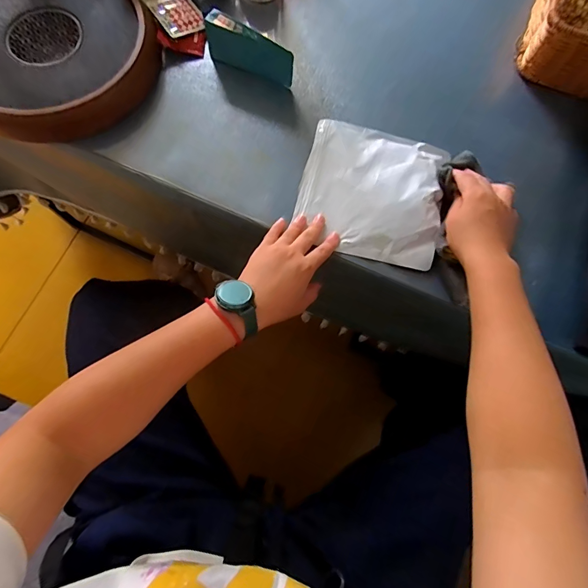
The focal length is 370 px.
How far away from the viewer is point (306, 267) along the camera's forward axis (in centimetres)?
40.6

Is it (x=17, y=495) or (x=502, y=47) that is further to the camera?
(x=502, y=47)

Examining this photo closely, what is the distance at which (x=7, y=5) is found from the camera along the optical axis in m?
0.507

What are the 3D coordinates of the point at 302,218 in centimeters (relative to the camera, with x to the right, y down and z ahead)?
(1.0, -9.5, 46.7)

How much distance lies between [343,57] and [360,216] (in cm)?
27.4

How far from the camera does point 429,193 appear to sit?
457 mm

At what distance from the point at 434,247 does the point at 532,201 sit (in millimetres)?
218

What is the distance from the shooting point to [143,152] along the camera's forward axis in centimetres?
49.0

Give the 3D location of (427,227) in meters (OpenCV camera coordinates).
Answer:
(0.161, -0.080, 0.450)

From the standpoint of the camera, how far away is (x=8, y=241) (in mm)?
1451

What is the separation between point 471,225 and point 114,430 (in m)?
0.407

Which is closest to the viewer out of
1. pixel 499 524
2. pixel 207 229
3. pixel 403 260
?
pixel 499 524

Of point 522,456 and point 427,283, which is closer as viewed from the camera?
point 522,456

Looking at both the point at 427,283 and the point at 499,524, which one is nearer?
the point at 499,524

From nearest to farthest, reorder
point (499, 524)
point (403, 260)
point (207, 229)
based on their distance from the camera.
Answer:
1. point (499, 524)
2. point (403, 260)
3. point (207, 229)

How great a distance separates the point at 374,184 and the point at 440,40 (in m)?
0.273

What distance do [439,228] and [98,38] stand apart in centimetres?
50.9

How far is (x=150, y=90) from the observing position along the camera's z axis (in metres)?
0.527

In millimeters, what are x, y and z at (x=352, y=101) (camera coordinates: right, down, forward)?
(84, -273, 530)

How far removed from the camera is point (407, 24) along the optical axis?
56.4 centimetres

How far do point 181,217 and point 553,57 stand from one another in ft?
1.808

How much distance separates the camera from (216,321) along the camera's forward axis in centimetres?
35.6

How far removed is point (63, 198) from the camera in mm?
798
